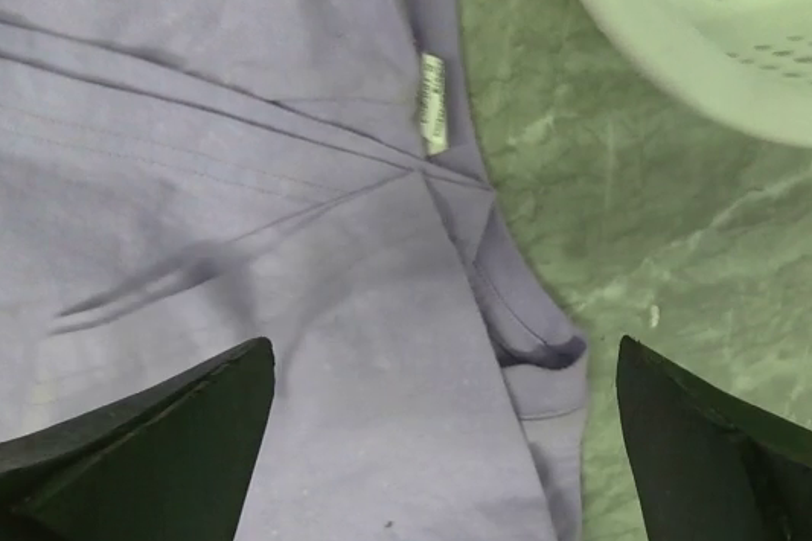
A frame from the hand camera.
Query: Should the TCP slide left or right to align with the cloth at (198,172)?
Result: From what I can see, left.
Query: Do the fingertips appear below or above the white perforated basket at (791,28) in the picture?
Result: The fingertips appear below the white perforated basket at (791,28) in the picture.
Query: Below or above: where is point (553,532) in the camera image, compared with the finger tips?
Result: Point (553,532) appears below the finger tips in the camera image.
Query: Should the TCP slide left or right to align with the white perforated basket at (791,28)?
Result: From what I can see, right.
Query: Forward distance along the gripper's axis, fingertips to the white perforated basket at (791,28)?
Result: It's 11.0 cm.
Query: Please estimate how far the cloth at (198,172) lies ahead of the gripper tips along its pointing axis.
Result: 6.5 cm along the approach axis.
